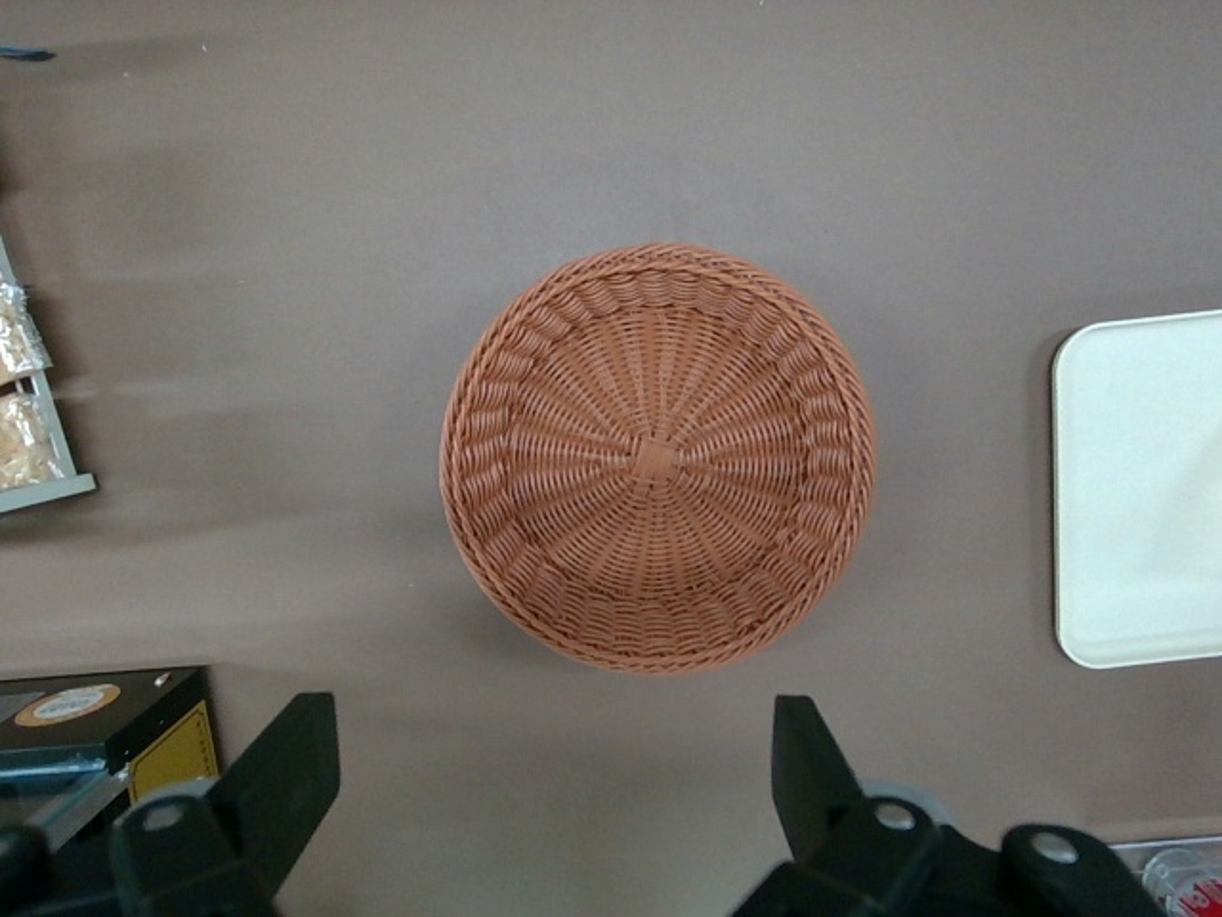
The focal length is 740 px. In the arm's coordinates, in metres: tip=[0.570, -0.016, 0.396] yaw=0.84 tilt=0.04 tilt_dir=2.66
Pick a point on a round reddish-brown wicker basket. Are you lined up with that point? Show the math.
Round reddish-brown wicker basket: pixel (659, 434)
Spot straight below the gripper: (601, 473)
Error right in the image ≈ 0.042 m
Error up in the image ≈ 0.028 m
Image right, in the arm's axes = (cos(yaw), sin(yaw)) = (cos(0.84), sin(0.84)) = (0.667, 0.745)
Image up, in the arm's axes = (-sin(yaw), cos(yaw)) = (-0.745, 0.667)
Move = error right × image right + error up × image up = 0.042 × (0.667, 0.745) + 0.028 × (-0.745, 0.667) = (0.007, 0.050) m
Goal = tip + move = (0.570, -0.016) + (0.007, 0.050) = (0.577, 0.034) m
Distance to move = √(0.007² + 0.050²) = 0.050 m
Lined up (within 0.02 m)? 0.050 ≥ 0.02, so no
